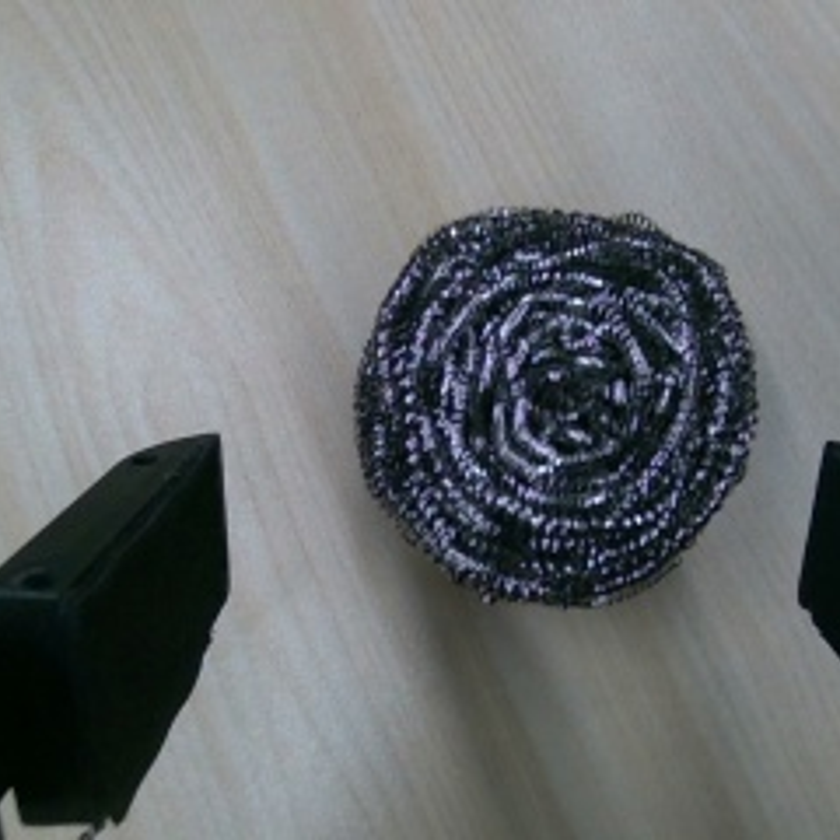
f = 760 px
Could a parallel gripper set to 8cm close around the round steel-wool scourer? Answer yes or no.
Answer: yes
